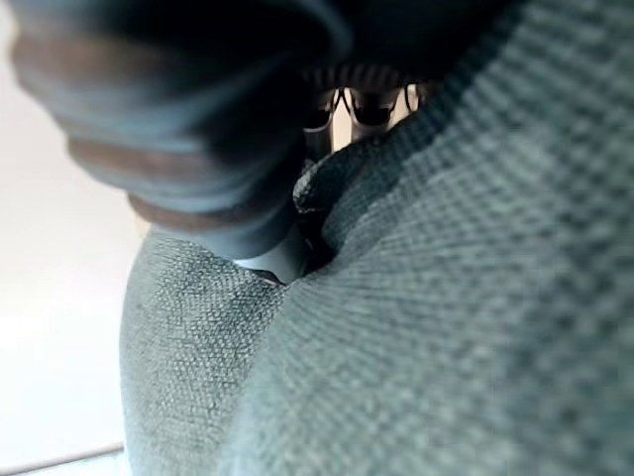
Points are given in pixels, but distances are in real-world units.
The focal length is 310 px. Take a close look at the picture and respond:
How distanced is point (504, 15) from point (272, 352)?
3.50 inches

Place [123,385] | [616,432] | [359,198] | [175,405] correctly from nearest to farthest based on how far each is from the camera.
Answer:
[616,432] < [359,198] < [175,405] < [123,385]

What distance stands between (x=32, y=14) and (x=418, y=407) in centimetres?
7.9

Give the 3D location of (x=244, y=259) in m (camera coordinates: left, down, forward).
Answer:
(0.016, 0.002, 0.087)

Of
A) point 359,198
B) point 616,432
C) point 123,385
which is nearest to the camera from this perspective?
point 616,432

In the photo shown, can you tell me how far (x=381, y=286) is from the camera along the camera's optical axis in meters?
0.070

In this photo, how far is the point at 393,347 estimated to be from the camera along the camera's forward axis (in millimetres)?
63

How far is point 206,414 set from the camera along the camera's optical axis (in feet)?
0.334

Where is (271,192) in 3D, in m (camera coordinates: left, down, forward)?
(0.006, -0.013, 0.066)

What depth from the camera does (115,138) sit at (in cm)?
4.9

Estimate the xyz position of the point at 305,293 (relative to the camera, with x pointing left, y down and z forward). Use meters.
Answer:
(-0.001, 0.012, 0.090)

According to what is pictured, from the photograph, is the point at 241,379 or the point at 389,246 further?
the point at 241,379

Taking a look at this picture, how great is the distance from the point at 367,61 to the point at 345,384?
6.8 centimetres

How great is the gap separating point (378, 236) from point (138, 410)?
0.114m

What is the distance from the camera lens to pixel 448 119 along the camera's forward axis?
0.205ft

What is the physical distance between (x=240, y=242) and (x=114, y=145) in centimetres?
3.2

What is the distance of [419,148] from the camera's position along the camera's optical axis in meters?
0.070

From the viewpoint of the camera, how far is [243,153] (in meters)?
0.053

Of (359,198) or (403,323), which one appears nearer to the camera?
(403,323)

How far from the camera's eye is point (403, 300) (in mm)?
65

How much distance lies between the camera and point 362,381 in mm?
65

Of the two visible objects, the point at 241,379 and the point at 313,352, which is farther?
the point at 241,379

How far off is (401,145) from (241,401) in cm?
8.5
